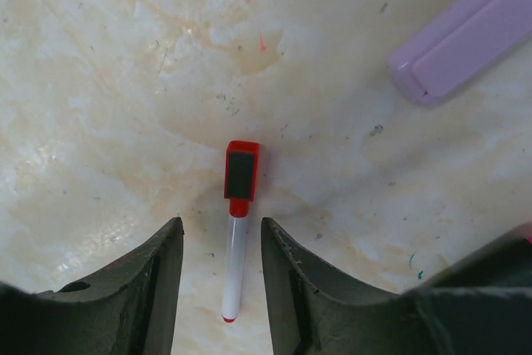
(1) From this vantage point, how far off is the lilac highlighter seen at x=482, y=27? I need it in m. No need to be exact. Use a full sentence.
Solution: The depth of the lilac highlighter seen at x=482, y=27 is 0.09 metres.
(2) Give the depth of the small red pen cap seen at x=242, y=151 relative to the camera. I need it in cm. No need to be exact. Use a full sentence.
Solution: The estimated depth of the small red pen cap seen at x=242, y=151 from the camera is 13 centimetres.
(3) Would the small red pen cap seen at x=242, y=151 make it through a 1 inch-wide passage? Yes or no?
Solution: Yes
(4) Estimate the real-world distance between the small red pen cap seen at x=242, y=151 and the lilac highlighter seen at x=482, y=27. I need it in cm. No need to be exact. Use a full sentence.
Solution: The distance of the small red pen cap seen at x=242, y=151 from the lilac highlighter seen at x=482, y=27 is about 9 centimetres.
